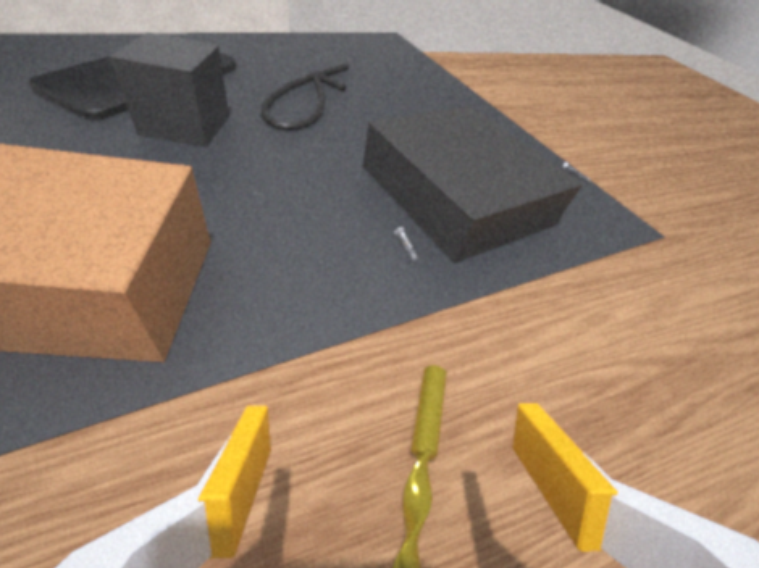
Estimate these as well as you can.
Still short of the box near [71, 252] after the jaws advance 9 centimeters straight ahead?
=> No.
Advance the TCP 10 centimeters along its approach direction: would it remain short of the phone?
=> Yes.
Are the gripper and the bolt near [406, 242] aligned to within 2 centimeters?
=> No.
Tell me how far the end effector's fingertips are from the box near [465, 179]. [centimetres] Digits only.
=> 18.1
